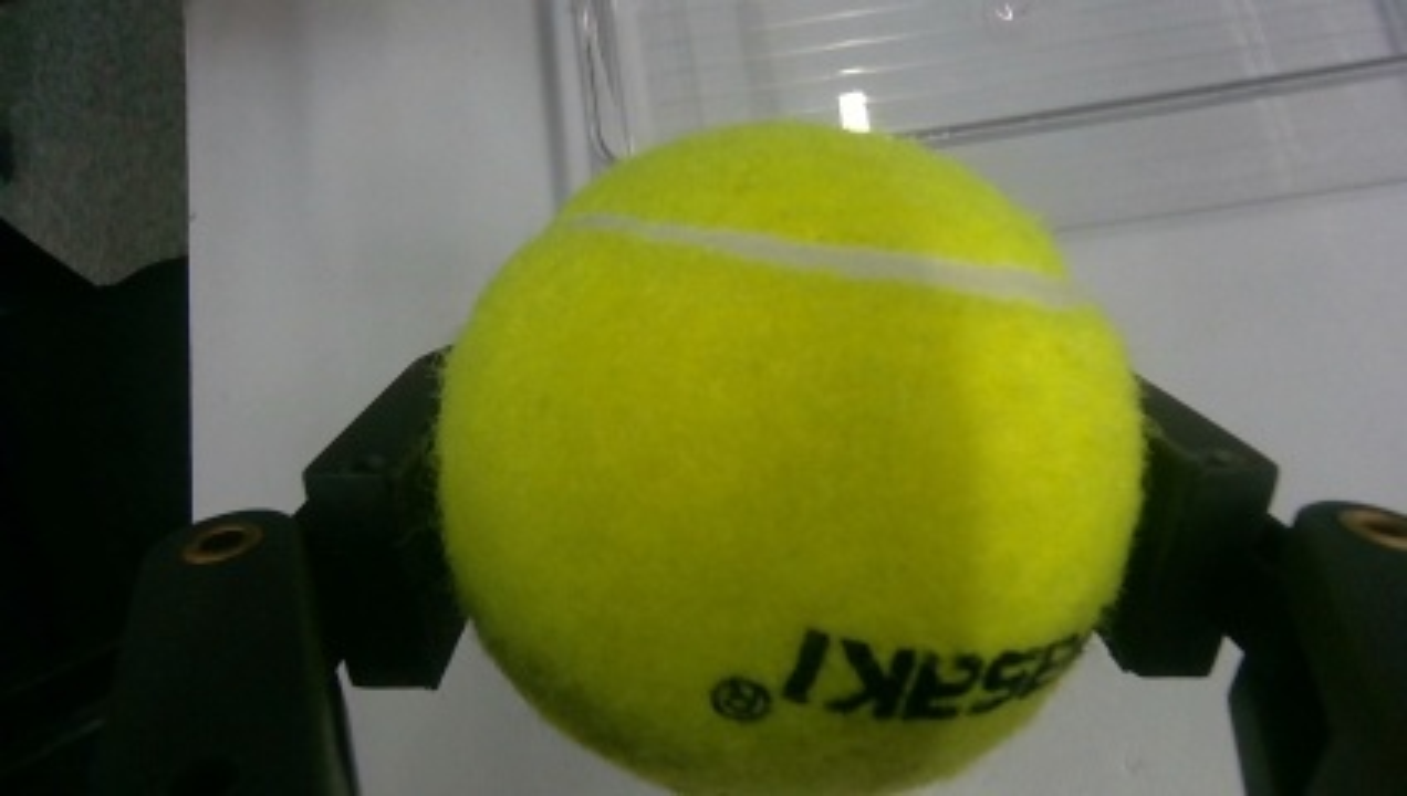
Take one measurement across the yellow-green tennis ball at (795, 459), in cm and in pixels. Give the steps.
Real size ≈ 6.5 cm
Opposite edges: (443, 459), (1139, 459)
Apparent size = 1139 - 443 = 696 px
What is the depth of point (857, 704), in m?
0.061
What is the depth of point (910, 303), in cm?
5.9
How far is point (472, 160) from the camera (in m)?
0.226
